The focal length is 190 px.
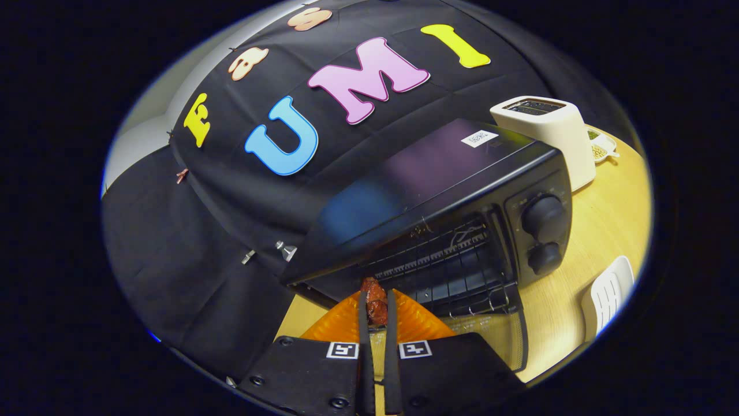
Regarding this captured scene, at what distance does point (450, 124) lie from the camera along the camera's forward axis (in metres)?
0.244

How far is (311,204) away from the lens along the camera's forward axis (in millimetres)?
757

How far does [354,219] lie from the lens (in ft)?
0.647

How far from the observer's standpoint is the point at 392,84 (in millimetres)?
471

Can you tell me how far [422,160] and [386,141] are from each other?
45.6 centimetres

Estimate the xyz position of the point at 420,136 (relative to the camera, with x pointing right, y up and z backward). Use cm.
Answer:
(15.1, 30.5, -56.8)

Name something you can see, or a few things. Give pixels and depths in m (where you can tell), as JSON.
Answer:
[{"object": "wire rack", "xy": [445, 271]}, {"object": "orange ridged plate", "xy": [421, 323]}, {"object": "white pop-up toaster", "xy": [549, 133]}, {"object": "table", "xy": [600, 231]}, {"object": "black toaster oven", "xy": [461, 190], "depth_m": 0.111}]

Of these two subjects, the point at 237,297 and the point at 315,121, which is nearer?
the point at 315,121

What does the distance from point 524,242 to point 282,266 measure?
3.350ft

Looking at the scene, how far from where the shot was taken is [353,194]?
279 mm

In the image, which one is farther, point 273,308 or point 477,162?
point 273,308

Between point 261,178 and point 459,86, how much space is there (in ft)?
2.892

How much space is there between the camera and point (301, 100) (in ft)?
1.731

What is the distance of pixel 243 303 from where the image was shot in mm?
720

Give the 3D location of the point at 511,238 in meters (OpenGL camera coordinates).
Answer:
(0.104, -0.020, -0.117)

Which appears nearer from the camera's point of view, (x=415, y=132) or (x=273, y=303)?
(x=415, y=132)

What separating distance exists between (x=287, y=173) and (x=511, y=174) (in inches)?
30.36

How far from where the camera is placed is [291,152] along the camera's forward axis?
25.60 inches
